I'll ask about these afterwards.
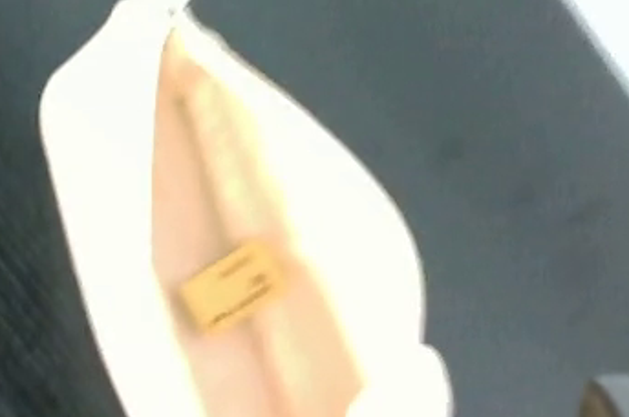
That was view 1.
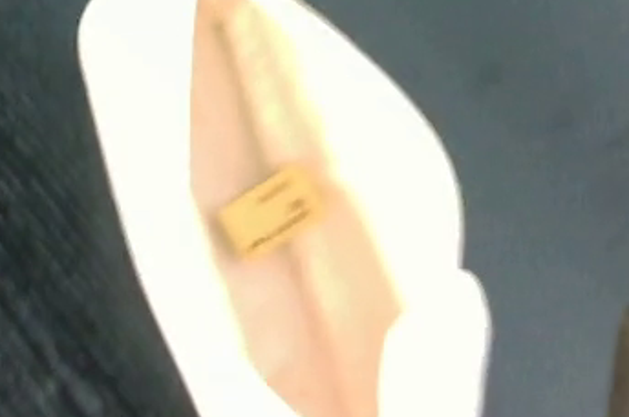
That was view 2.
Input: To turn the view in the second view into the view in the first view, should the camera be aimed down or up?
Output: up
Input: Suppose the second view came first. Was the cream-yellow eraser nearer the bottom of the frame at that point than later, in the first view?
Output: no
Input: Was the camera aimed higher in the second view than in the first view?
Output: no
